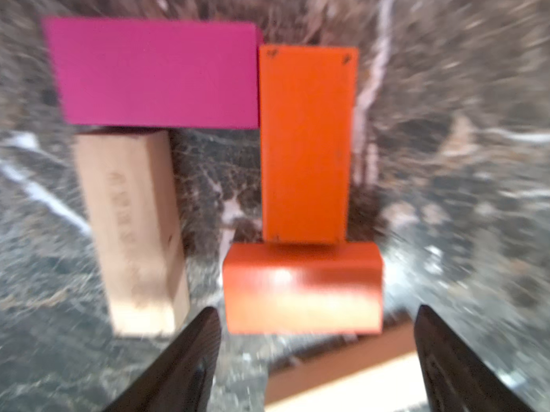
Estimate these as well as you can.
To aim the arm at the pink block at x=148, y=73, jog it 0.05 m to the left and 0.08 m up.
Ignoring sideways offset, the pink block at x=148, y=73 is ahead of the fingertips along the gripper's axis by 0.02 m.
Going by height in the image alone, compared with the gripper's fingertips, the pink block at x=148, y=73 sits higher.
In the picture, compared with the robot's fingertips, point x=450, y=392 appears lower.
